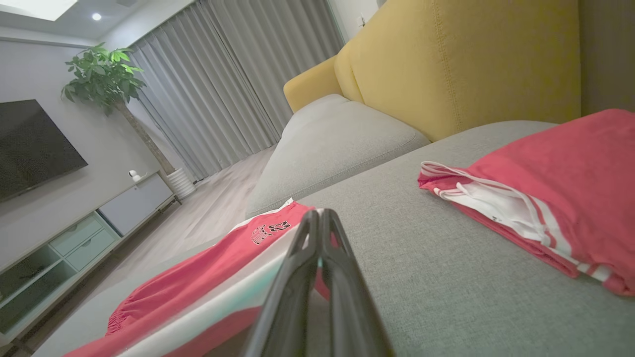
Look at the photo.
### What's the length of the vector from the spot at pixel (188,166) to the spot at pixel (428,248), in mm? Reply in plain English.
Between the spot at pixel (188,166) and the spot at pixel (428,248), the distance is 4357 mm.

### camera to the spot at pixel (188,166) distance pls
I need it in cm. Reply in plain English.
From the viewpoint of this photo, the spot at pixel (188,166) is 394.1 cm away.

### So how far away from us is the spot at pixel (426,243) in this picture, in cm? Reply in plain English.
The camera sees the spot at pixel (426,243) at a depth of 23.5 cm.

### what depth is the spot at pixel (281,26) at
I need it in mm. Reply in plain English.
From where the picture was taken, the spot at pixel (281,26) is about 3151 mm away.

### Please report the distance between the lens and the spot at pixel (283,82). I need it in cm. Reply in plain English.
The camera sees the spot at pixel (283,82) at a depth of 343.8 cm.

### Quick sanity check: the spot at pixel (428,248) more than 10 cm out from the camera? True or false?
True

